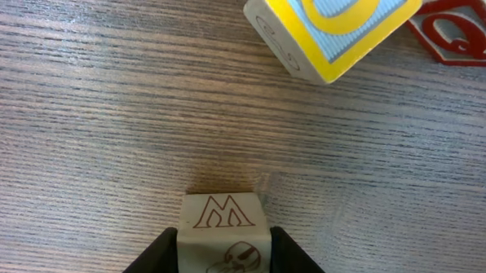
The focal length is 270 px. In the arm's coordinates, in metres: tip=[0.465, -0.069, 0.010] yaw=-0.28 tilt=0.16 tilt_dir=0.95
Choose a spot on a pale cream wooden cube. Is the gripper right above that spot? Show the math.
Pale cream wooden cube: at (223, 239)
Spot straight below the gripper: (223, 240)
Offset right in the picture ≈ -0.001 m
Offset up in the picture ≈ 0.009 m
Picture right, in the arm's axes = (cos(yaw), sin(yaw)) = (cos(-0.28), sin(-0.28)) = (0.961, -0.276)
Picture up, in the arm's axes = (-sin(yaw), cos(yaw)) = (0.276, 0.961)
Move = offset right × picture right + offset up × picture up = -0.001 × (0.961, -0.276) + 0.009 × (0.276, 0.961) = (0.002, 0.009) m
New position = tip + move = (0.465, -0.069) + (0.002, 0.009) = (0.467, -0.060) m
Distance to move = √(0.002² + 0.009²) = 0.009 m
Lined up (within 0.02 m)? 0.009 < 0.02, so yes
